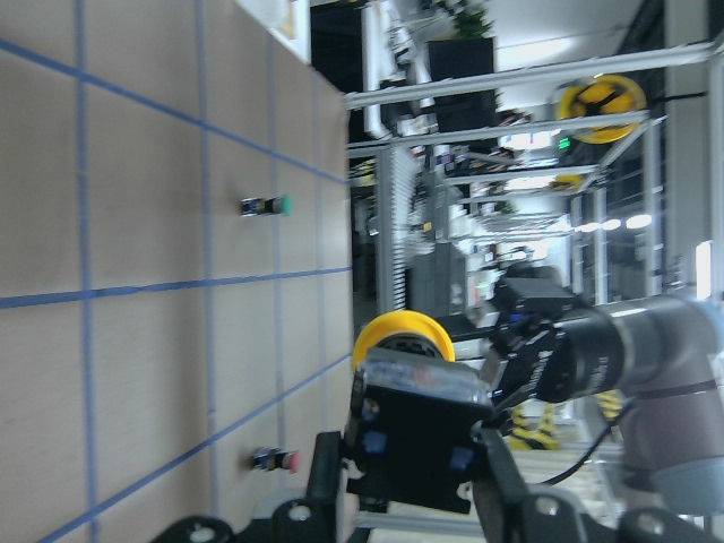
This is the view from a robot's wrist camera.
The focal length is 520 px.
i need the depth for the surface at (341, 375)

139.6 cm

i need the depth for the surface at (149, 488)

66.4 cm

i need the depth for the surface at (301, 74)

119.1 cm

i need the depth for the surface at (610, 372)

39.1 cm

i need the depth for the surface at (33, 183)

51.5 cm

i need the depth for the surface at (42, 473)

51.2 cm

